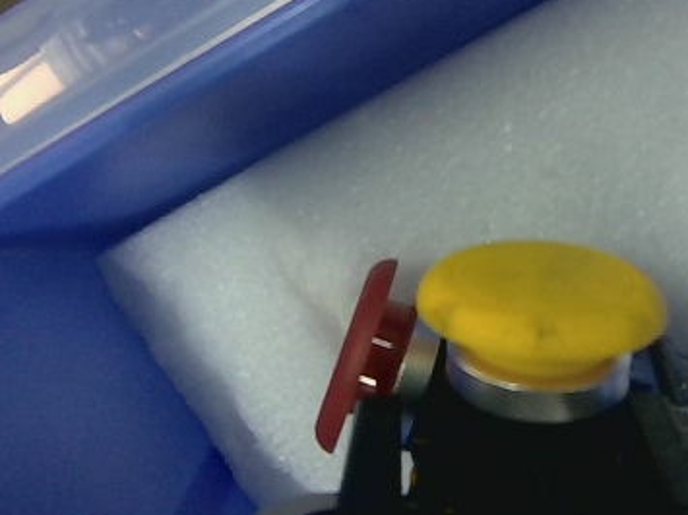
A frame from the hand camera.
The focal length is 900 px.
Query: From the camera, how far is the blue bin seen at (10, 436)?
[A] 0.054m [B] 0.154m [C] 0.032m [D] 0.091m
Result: [B]
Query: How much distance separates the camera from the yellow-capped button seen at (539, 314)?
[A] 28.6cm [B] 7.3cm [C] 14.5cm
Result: [C]
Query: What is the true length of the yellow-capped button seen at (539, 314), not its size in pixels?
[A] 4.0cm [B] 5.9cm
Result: [A]
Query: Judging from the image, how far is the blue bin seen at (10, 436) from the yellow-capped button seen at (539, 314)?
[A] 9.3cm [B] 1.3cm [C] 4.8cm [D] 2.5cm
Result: [A]
